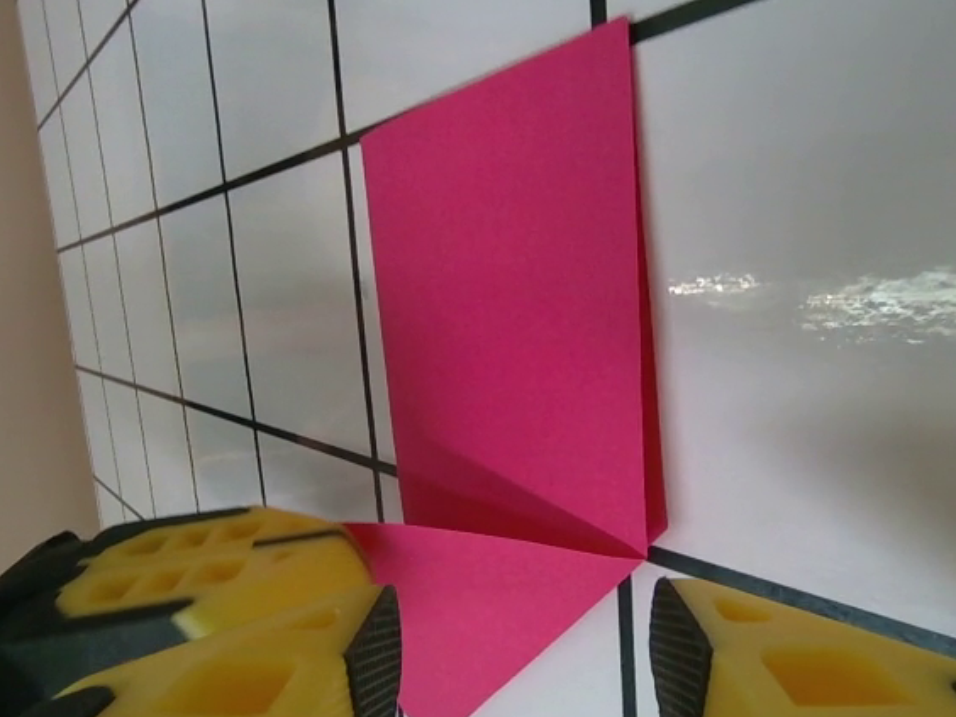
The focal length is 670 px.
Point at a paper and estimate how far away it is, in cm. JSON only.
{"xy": [509, 256], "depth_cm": 15.4}
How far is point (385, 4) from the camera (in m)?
0.17
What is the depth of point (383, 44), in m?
0.18
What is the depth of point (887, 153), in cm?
9.4
